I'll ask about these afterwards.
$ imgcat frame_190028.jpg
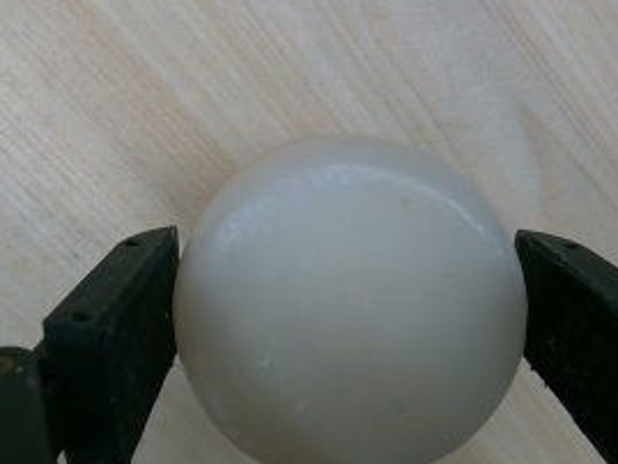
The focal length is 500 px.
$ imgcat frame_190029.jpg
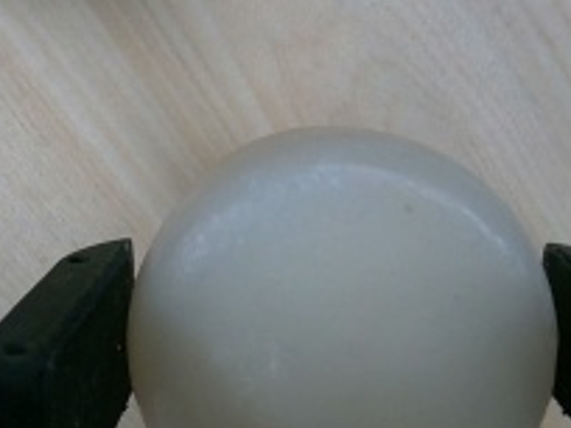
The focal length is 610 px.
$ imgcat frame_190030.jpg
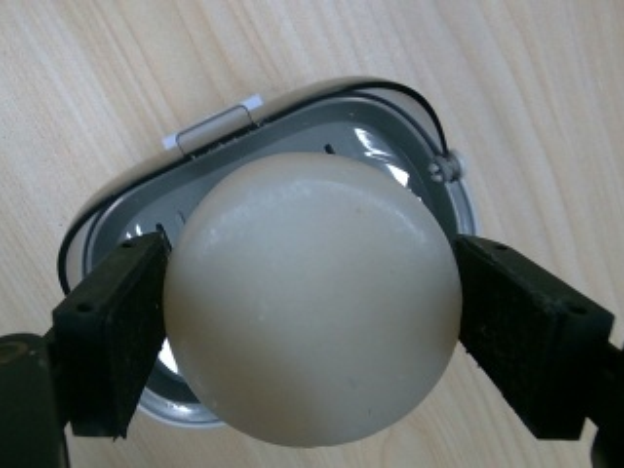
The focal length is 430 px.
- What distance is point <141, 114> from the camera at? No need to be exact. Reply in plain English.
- About 161 mm.
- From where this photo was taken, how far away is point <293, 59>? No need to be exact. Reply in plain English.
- 168 mm or so.
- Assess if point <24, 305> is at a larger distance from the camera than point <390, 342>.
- Yep.
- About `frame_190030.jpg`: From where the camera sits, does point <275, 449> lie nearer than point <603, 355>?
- Nope.
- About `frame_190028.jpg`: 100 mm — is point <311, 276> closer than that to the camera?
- Yep.
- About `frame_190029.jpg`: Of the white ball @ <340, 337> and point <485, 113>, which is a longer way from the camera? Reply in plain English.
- Point <485, 113>, by depth.
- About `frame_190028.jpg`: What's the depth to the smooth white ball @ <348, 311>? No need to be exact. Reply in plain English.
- It's roughly 76 mm from the lens.
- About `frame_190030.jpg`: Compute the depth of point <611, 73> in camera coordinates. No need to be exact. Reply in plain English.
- 193 mm from the camera.
